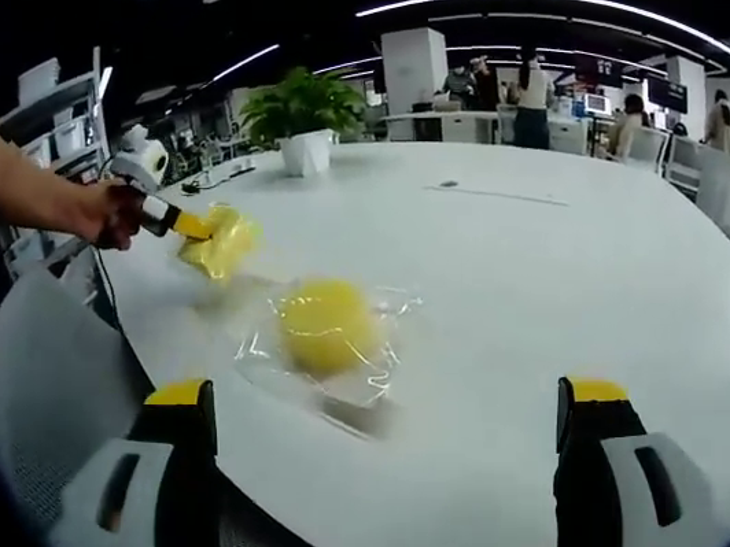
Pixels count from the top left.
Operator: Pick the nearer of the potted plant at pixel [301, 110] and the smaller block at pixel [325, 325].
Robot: That would be the smaller block.
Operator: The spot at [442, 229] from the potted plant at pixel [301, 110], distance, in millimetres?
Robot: Around 547 millimetres.
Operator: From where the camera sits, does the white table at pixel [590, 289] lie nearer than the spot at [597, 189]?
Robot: yes
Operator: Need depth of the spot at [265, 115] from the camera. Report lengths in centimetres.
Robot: Depth: 69.8 centimetres.
